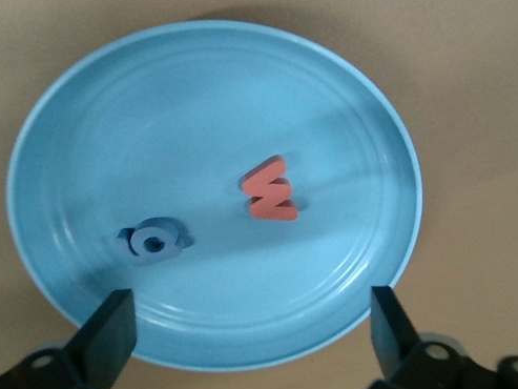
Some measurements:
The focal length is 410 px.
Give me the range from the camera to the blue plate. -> The distance between the lens and the blue plate is 19.7cm.
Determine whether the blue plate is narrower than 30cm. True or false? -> True
